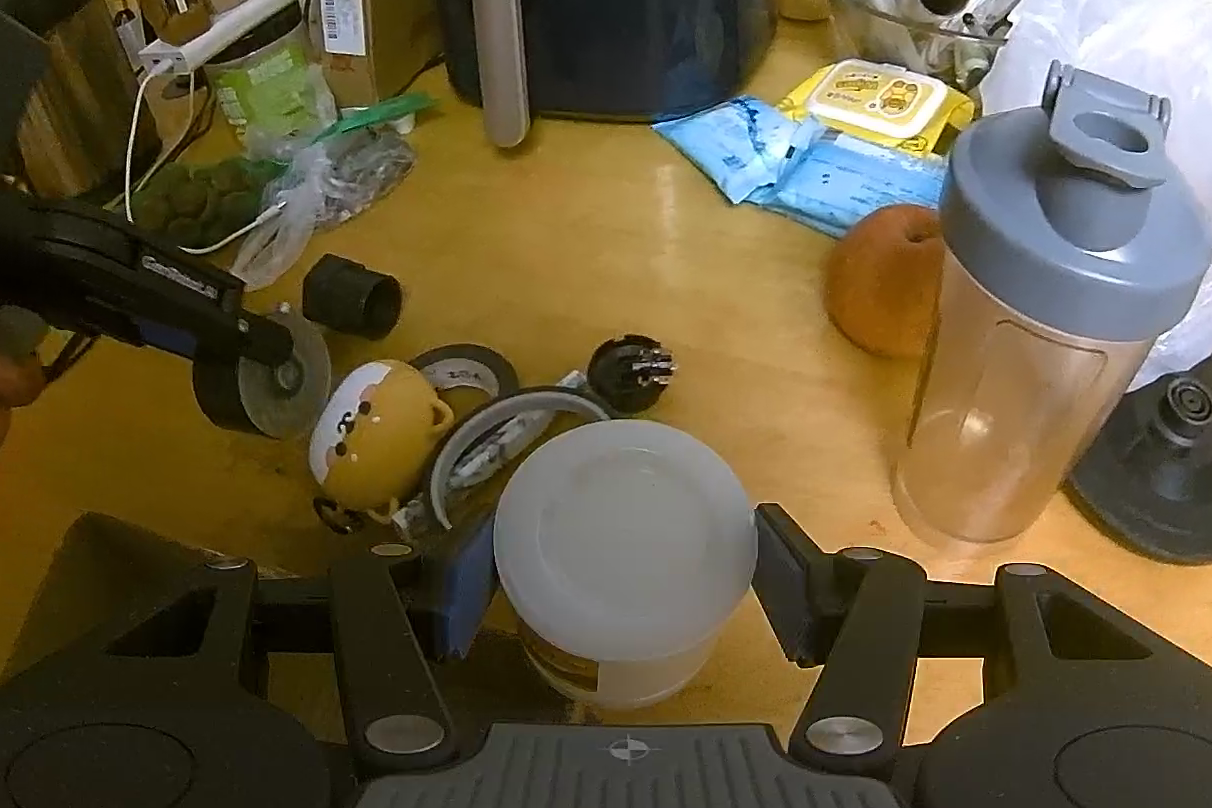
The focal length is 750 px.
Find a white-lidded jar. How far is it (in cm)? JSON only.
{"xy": [627, 532], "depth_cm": 13.4}
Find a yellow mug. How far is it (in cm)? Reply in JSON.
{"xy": [383, 424], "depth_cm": 31.1}
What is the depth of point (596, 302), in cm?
43.1
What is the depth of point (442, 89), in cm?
64.4
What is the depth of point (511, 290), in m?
0.445
